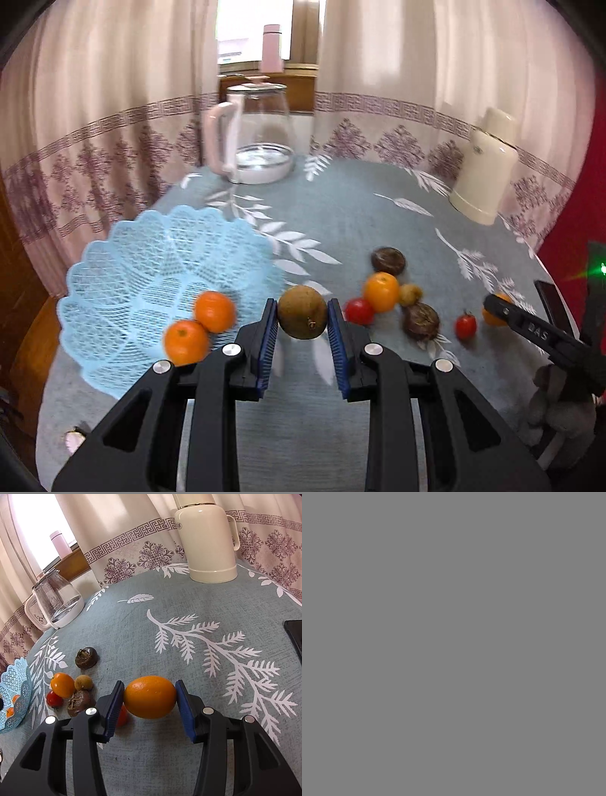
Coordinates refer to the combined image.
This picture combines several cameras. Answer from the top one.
* **the brown round fruit near (302, 317) depth:** 11 centimetres
